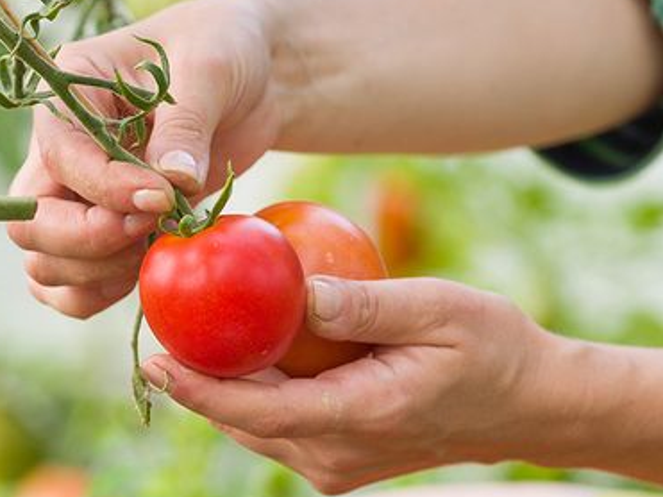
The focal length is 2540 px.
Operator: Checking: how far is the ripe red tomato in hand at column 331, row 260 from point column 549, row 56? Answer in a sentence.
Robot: The direct distance between the ripe red tomato in hand at column 331, row 260 and point column 549, row 56 works out to 1.2 ft.
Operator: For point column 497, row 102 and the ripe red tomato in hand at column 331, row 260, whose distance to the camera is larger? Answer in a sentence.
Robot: Looking at point column 497, row 102 and the ripe red tomato in hand at column 331, row 260, the one further back is point column 497, row 102.
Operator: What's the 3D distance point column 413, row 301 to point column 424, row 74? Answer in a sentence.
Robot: Point column 424, row 74 lies at a distance from point column 413, row 301 of about 1.0 ft.
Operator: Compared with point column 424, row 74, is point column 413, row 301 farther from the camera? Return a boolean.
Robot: False
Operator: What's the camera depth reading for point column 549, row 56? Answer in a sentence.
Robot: The range from the camera to point column 549, row 56 is 4.2 ft.
